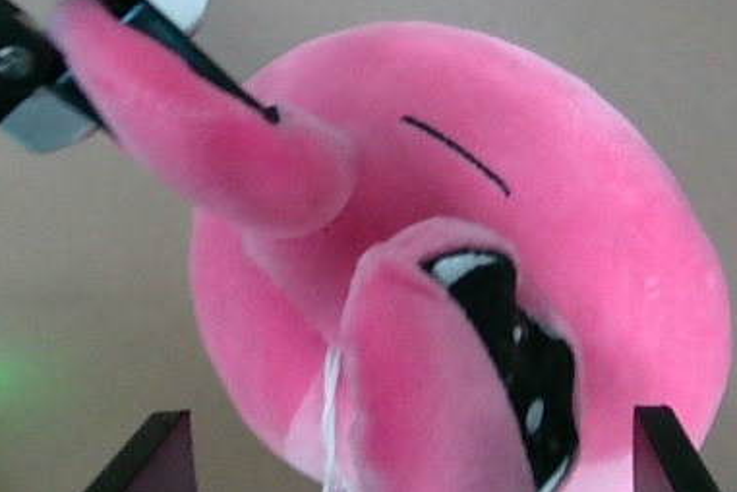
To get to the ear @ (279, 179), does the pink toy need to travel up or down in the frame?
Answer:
Up.
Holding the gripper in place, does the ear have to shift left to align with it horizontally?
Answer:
Nope.
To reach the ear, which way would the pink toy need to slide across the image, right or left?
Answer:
Left.
